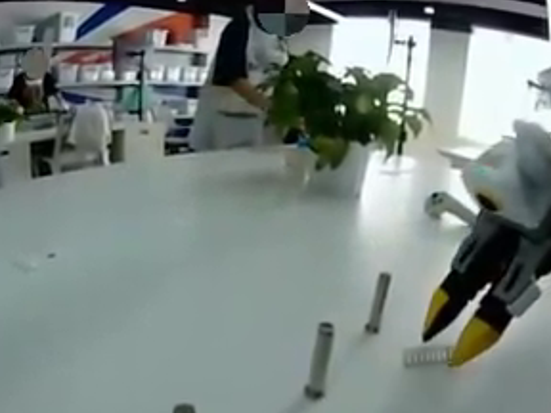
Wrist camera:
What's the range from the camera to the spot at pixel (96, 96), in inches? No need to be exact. 172
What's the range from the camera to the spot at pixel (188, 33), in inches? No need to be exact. 202
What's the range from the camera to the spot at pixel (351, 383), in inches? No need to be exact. 11
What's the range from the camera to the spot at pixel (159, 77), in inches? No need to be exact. 186
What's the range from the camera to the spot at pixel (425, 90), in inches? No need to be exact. 191
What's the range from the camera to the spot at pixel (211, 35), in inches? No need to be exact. 209
